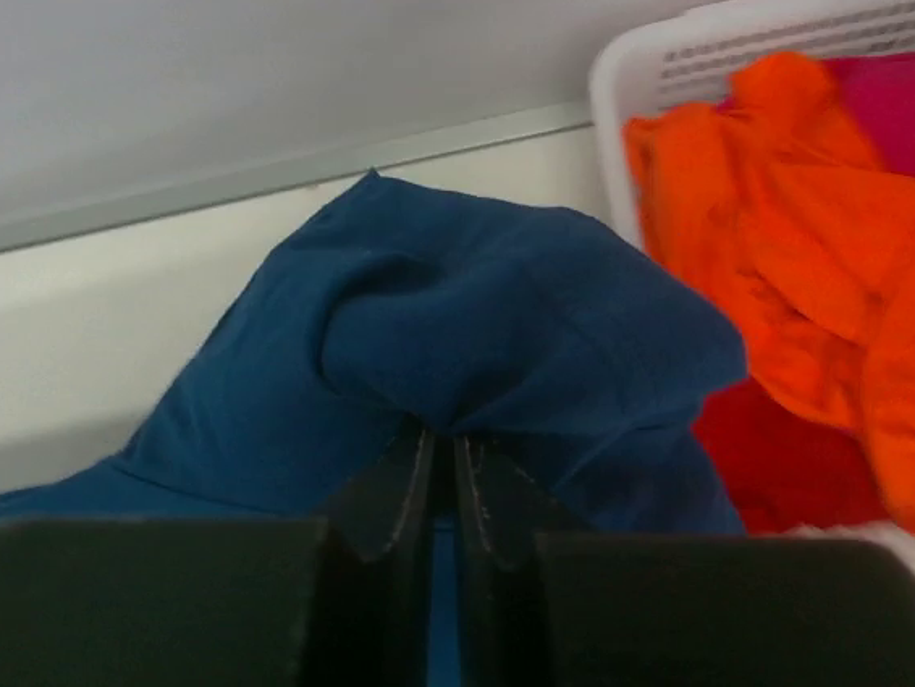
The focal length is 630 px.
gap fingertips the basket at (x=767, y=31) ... 35.4 cm
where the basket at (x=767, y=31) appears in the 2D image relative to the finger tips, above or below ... above
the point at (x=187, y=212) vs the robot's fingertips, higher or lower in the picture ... higher
